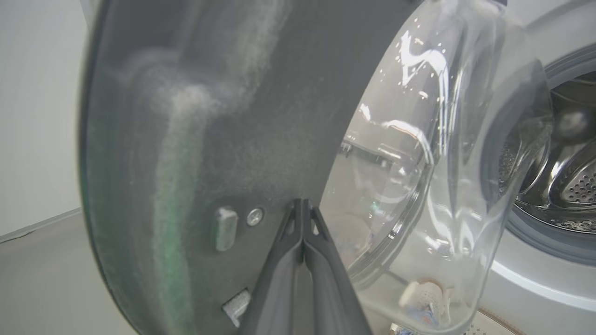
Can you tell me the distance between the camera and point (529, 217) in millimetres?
404

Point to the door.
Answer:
[209, 116]

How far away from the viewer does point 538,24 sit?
0.978 ft

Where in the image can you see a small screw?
[254, 217]

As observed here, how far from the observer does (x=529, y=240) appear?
400 millimetres

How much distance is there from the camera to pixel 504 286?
435 mm

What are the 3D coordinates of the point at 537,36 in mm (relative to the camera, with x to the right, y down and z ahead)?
(339, -204, 302)

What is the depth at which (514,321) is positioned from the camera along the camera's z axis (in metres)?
0.44

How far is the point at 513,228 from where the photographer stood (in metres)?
0.41

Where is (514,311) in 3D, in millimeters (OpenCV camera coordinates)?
(432, 264, 435)

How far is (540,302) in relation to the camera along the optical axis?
399 millimetres

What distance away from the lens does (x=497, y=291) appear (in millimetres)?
445
